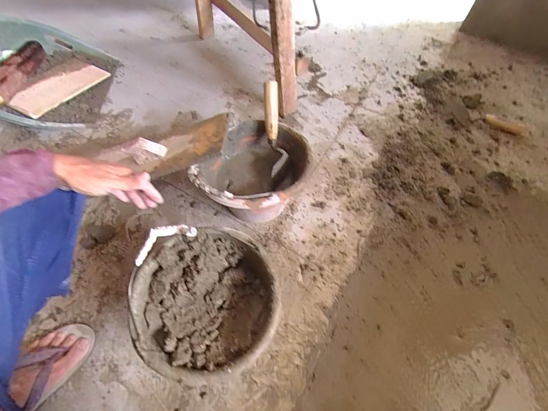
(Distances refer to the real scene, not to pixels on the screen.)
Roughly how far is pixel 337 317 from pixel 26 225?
576 millimetres

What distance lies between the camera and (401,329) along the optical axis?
587mm

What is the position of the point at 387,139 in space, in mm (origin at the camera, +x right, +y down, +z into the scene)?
(369, -214, 874)

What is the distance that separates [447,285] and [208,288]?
550 millimetres

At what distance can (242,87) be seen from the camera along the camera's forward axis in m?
0.978

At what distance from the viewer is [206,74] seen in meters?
1.004

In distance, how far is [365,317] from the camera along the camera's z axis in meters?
0.597

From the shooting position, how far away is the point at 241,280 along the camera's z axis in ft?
1.727

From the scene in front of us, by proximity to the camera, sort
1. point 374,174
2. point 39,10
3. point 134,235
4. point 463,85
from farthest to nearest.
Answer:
point 39,10, point 463,85, point 374,174, point 134,235

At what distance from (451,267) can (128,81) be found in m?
1.174

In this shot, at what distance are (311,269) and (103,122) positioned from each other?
0.785 metres

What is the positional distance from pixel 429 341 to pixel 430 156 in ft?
1.775

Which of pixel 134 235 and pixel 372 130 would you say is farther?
pixel 372 130

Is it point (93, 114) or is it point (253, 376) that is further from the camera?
point (93, 114)

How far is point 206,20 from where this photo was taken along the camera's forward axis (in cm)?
101.5

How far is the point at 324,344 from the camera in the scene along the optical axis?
1.852 ft

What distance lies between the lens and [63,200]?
15.64 inches

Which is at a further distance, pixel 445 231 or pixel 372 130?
pixel 372 130

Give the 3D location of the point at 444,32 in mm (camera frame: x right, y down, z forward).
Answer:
(839, -854, 1331)

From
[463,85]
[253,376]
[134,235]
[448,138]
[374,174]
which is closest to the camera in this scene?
[253,376]

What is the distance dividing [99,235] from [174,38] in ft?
2.930

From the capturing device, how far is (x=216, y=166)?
0.645 m

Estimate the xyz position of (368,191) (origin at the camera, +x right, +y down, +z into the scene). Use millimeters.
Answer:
(270, -40, 772)
